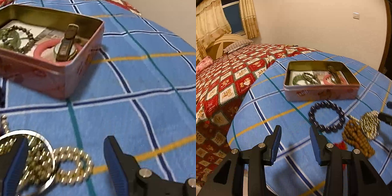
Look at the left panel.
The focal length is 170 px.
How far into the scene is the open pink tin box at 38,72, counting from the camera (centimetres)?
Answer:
17.7 cm
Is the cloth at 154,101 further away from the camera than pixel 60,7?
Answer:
nope
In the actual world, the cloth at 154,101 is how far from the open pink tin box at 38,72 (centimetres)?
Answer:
14.5 cm
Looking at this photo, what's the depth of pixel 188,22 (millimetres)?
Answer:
1084 mm
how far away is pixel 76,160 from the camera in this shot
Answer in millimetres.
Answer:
148 mm
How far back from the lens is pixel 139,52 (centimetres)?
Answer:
28.8 cm
